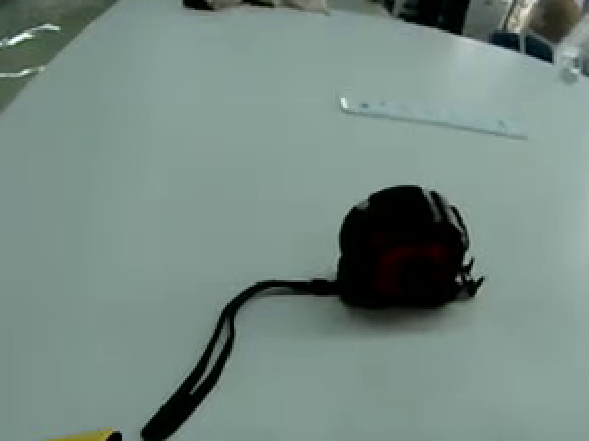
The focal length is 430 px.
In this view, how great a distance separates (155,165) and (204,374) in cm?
22.0

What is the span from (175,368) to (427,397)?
158 millimetres

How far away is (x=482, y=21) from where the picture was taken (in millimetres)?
3085

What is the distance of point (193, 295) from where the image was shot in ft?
0.951

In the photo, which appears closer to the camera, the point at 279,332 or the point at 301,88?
the point at 279,332

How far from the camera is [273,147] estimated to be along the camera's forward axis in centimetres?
44.5

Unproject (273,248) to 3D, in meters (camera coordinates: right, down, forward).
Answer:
(-0.017, 0.022, 0.333)

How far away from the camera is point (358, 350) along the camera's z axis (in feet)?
0.891

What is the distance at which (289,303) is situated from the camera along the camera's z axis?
29.6 cm

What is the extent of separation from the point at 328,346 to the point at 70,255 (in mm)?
204

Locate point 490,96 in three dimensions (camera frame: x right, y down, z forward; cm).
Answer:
(35.1, -23.3, 71.0)

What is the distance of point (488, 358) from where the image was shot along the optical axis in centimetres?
27.3

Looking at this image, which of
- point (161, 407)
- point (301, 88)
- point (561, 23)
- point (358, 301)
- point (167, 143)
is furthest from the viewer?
point (561, 23)

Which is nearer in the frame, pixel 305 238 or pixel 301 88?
pixel 305 238

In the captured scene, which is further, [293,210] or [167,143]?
[167,143]

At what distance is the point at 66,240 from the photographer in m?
0.308

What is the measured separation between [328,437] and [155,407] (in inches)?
3.97

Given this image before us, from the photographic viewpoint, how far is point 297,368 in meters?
0.257

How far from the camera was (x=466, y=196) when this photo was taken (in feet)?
1.413

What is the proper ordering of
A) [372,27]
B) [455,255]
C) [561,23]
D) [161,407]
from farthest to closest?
[561,23] → [372,27] → [455,255] → [161,407]

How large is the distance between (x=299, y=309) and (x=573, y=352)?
8.77 inches

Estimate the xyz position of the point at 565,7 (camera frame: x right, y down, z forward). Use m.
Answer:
(1.926, -1.649, 2.460)

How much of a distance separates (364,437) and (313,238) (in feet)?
0.548
